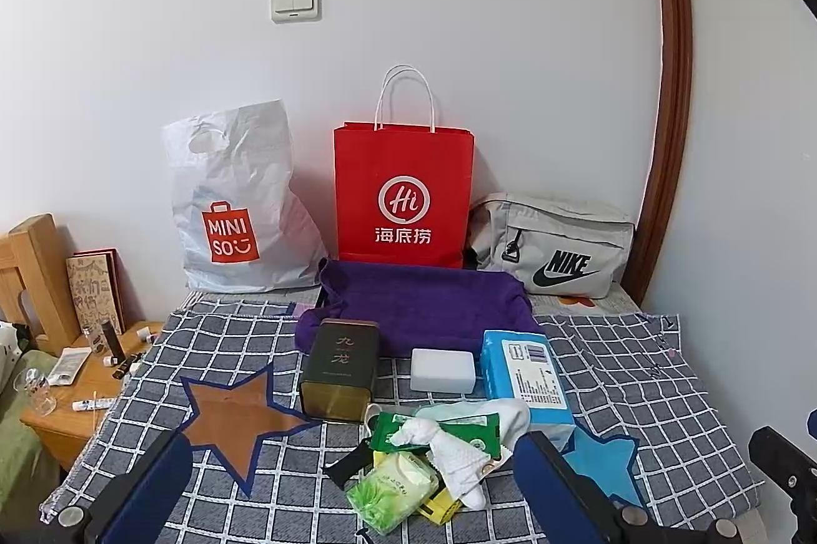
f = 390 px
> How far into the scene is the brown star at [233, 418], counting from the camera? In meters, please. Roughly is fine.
Somewhere near 0.43 meters.
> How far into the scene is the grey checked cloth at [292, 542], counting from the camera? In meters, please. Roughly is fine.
Somewhere near 0.31 meters.
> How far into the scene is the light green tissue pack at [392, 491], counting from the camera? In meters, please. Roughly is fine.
Somewhere near 0.33 meters.
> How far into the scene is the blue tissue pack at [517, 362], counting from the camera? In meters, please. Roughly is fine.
Somewhere near 0.43 meters.
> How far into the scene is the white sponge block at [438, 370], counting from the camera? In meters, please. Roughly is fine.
Somewhere near 0.47 meters.
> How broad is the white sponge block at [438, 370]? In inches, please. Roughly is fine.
Looks like 2 inches.
